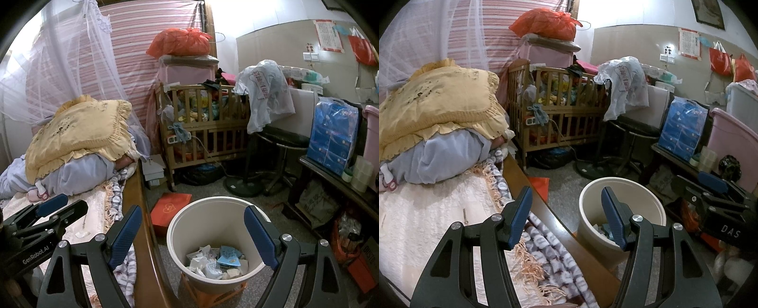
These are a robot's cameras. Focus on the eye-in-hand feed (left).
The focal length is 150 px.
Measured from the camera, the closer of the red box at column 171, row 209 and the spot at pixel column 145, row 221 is the spot at pixel column 145, row 221.
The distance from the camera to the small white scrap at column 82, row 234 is 30.0 centimetres.
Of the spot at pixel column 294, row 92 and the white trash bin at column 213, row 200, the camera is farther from the spot at pixel column 294, row 92.
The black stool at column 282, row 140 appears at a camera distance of 82.2 centimetres.
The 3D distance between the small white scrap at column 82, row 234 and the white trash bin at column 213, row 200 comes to 41.2 centimetres.
